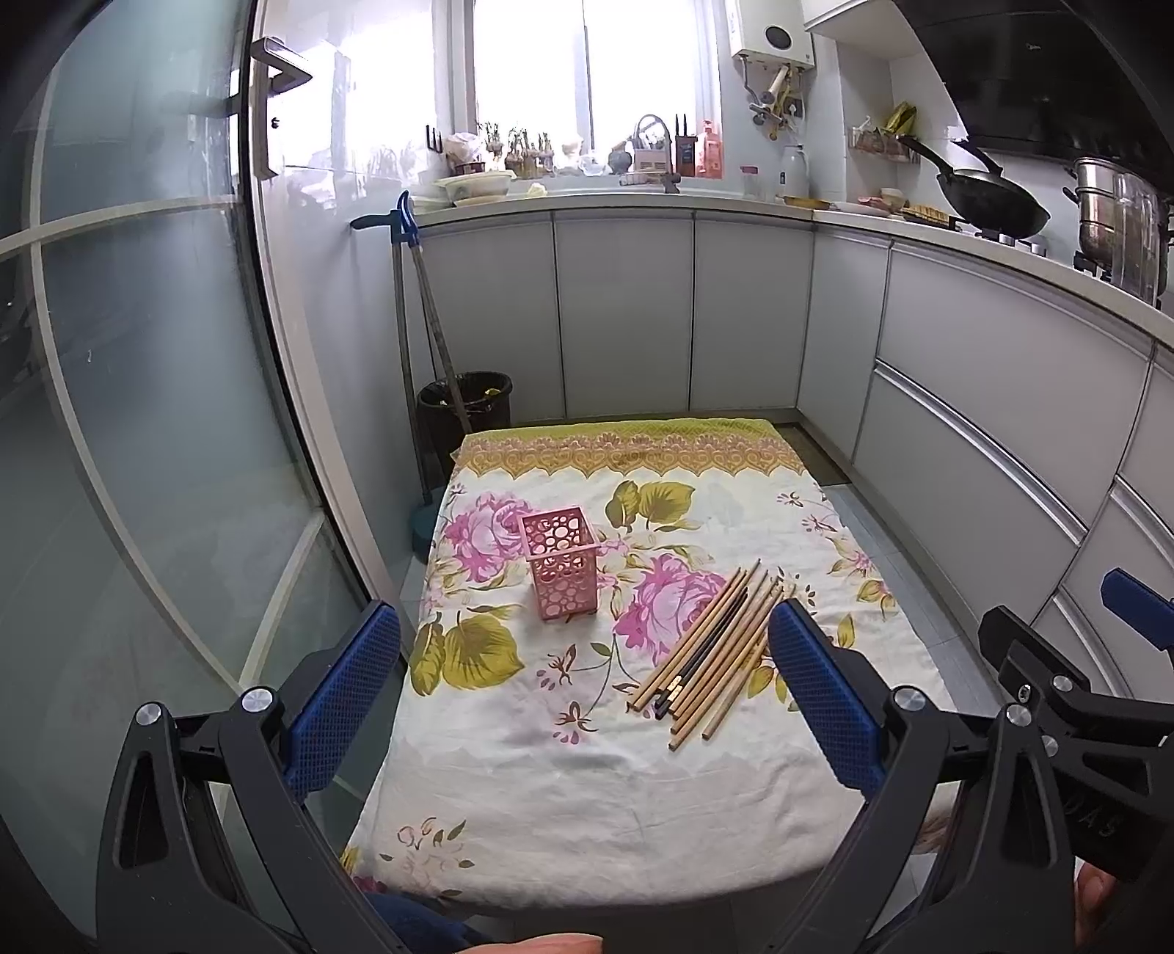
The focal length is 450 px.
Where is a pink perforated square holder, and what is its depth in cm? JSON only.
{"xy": [560, 563], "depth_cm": 46.5}
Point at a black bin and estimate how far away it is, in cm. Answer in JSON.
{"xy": [489, 410], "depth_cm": 110.1}
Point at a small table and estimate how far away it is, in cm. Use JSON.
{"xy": [588, 808], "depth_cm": 31.2}
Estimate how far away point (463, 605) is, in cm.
51.9
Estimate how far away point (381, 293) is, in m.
0.908
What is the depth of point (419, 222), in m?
1.059
